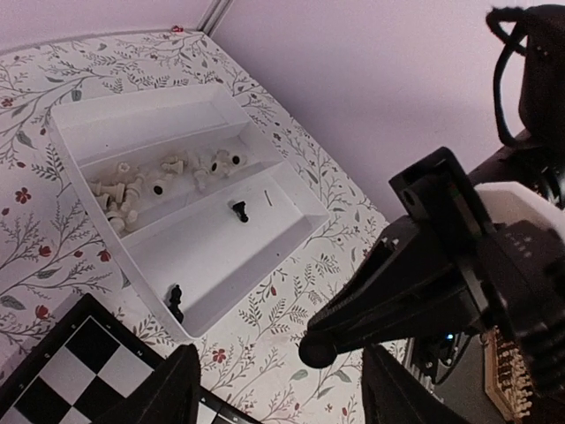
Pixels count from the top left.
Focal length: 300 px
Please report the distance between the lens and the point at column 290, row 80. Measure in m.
0.609
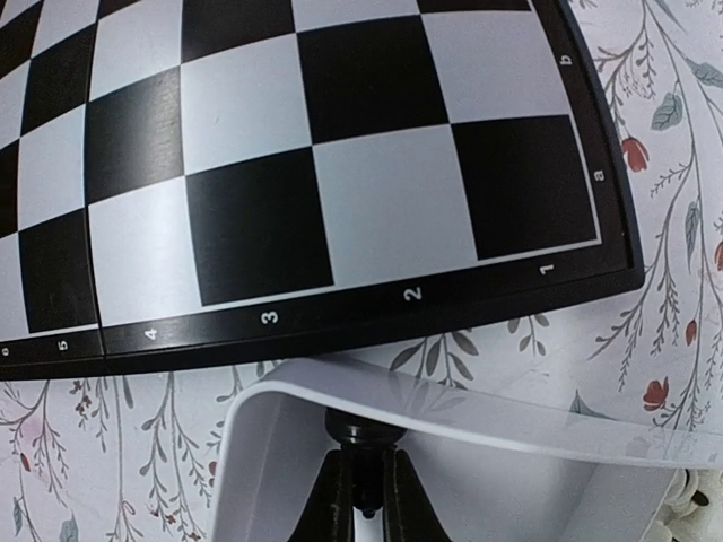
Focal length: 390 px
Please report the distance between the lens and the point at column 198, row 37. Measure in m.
0.084
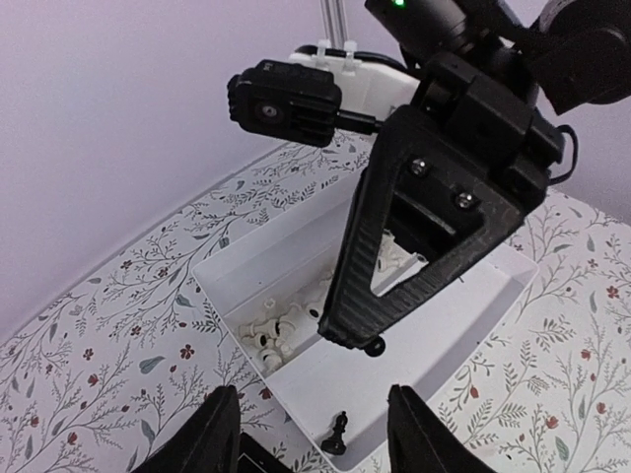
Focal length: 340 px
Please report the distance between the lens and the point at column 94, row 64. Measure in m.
0.344
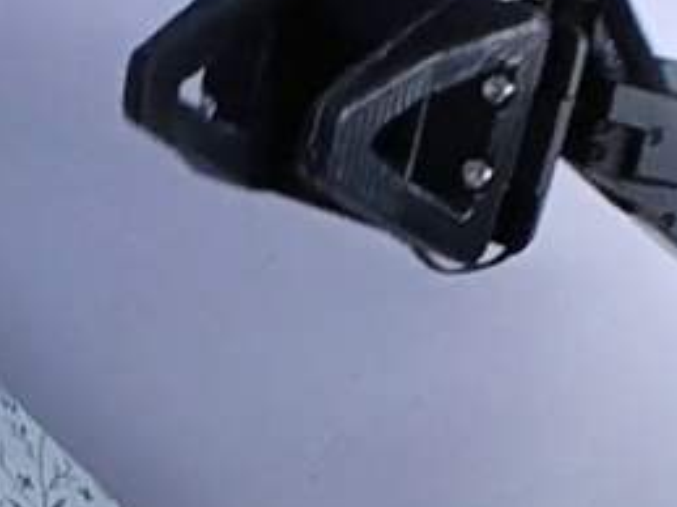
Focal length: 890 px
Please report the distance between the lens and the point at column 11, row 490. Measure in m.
0.526
